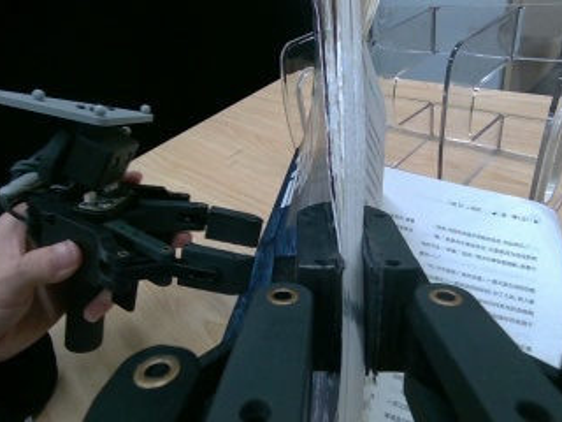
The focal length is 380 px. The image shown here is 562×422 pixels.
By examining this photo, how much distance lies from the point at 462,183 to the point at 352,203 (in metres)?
0.323

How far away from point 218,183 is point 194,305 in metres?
0.188

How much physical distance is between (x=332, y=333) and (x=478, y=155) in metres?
0.382

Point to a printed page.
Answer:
(478, 255)

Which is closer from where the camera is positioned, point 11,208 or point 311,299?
point 311,299

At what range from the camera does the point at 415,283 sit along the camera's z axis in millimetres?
76

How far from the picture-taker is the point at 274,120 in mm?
588

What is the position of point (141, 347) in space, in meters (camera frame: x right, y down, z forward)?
(-0.112, 0.110, 0.315)

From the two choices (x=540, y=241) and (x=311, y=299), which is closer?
(x=311, y=299)

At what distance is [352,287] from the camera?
8.4 centimetres

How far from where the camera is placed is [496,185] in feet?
1.148

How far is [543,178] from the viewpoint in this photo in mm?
240

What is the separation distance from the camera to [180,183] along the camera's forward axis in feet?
1.664

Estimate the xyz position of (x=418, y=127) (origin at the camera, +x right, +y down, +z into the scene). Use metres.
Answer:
(0.173, -0.104, 0.466)

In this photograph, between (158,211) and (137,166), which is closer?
(158,211)

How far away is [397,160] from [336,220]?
1.175 ft

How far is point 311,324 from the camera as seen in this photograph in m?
0.064

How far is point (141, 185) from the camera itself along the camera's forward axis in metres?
0.282
